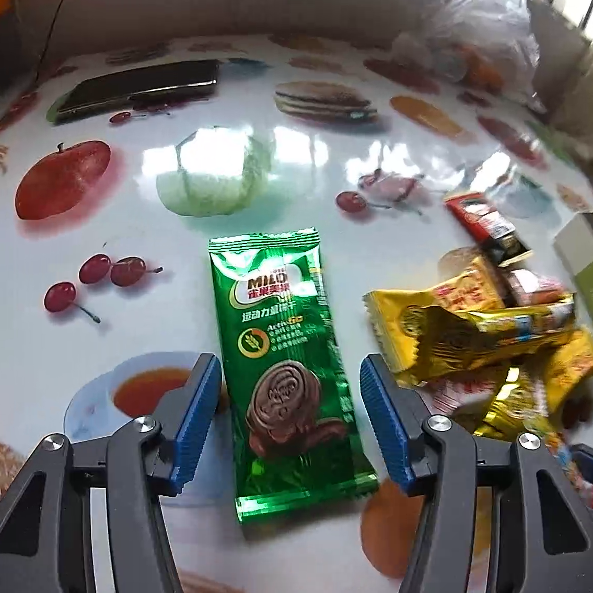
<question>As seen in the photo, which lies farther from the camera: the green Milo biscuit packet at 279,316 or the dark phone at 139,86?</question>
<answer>dark phone</answer>
